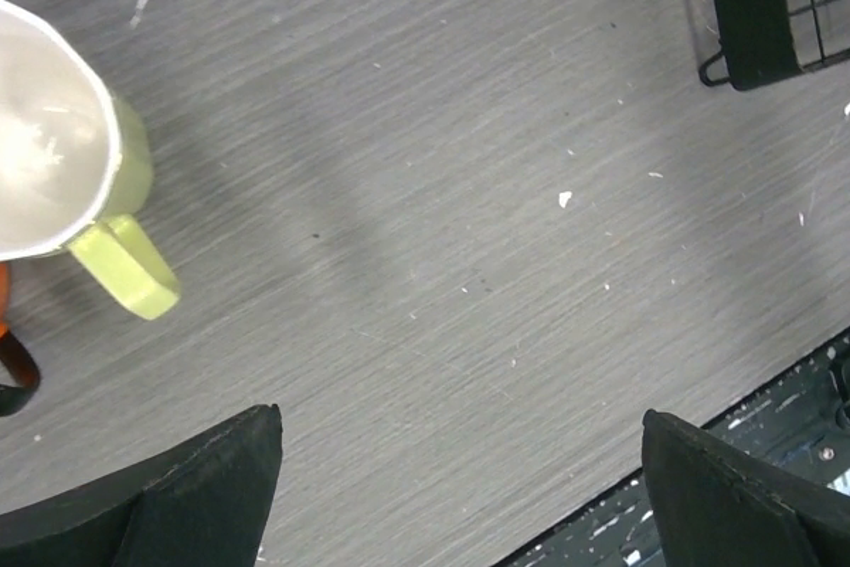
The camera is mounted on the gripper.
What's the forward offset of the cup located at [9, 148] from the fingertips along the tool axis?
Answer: Around 17cm
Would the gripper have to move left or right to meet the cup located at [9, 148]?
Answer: Left
